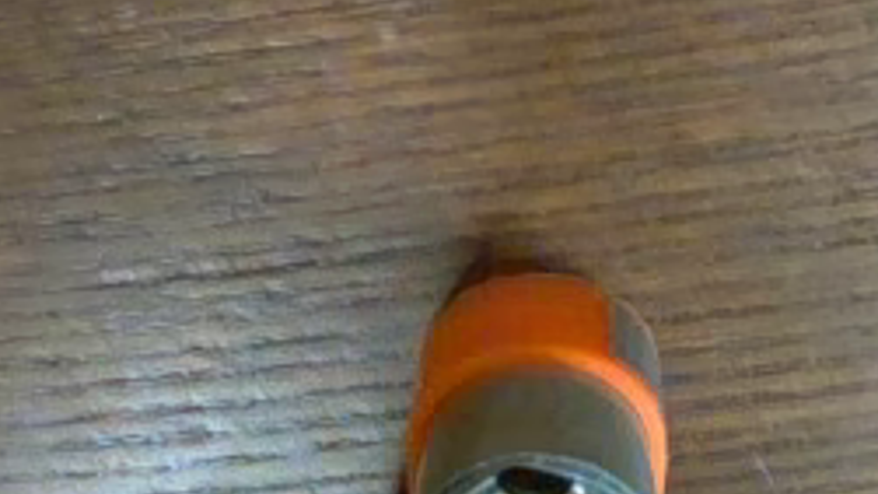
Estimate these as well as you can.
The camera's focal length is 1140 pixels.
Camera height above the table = 8 cm
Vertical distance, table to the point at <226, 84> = 0 cm
